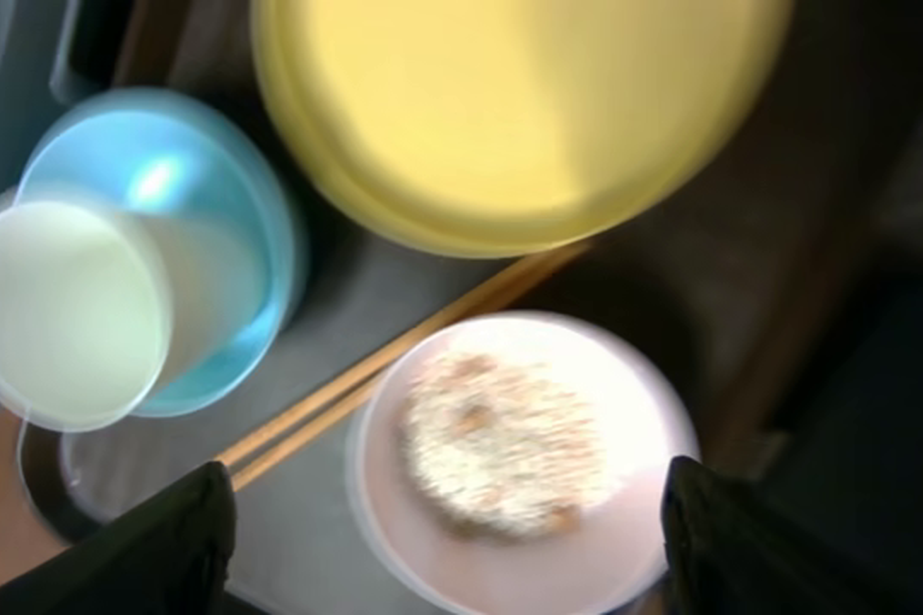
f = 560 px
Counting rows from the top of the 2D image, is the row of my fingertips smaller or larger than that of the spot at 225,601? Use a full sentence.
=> The row number is smaller for the fingertips.
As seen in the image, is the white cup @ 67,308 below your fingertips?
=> No.
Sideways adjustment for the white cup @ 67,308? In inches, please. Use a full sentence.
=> The lateral offset of the white cup @ 67,308 from the gripper fingertips is 4.8 inches to the left.
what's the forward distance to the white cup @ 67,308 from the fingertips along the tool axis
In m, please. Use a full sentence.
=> The along-axis distance from the fingertips to the white cup @ 67,308 works out to 0.091 meters.
